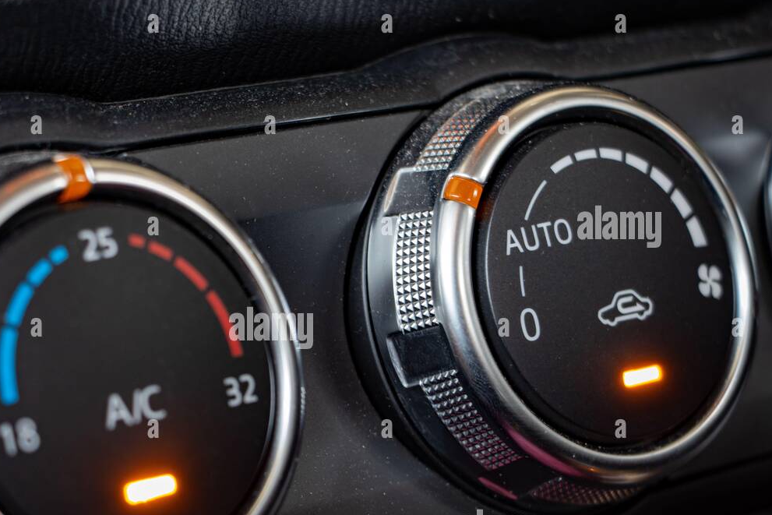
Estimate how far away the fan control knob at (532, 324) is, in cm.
17.5
